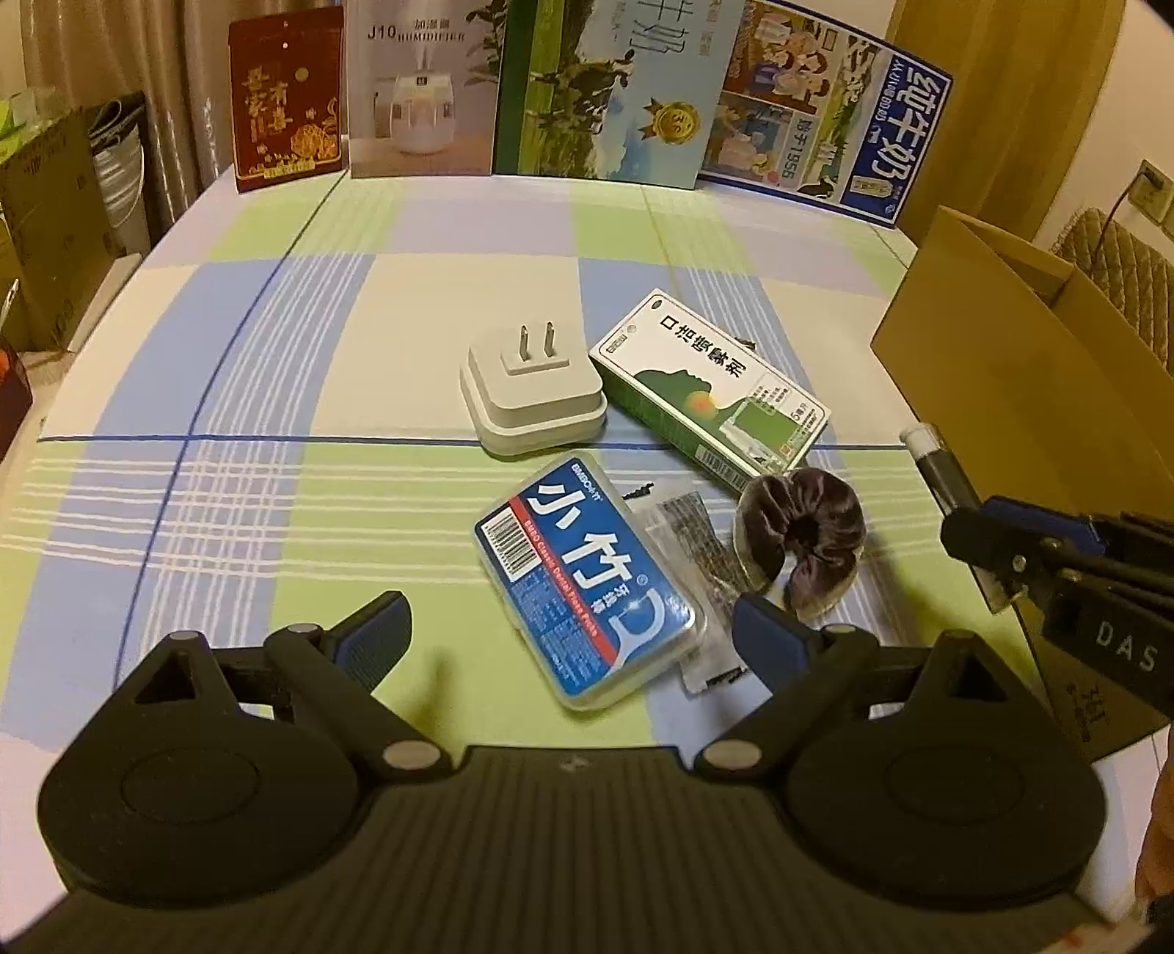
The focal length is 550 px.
Query: Numbering the items starting from the image's left edge, which gets number 1, the white plug adapter or the brown scrunchie?
Result: the white plug adapter
Query: Suppose the brown scrunchie gets nudged to the right in the picture; would it end up more centred?
Result: no
Query: With x increasing rightward, is the step dx from the cardboard box near (1004, 349) to the image centre positive?
Result: no
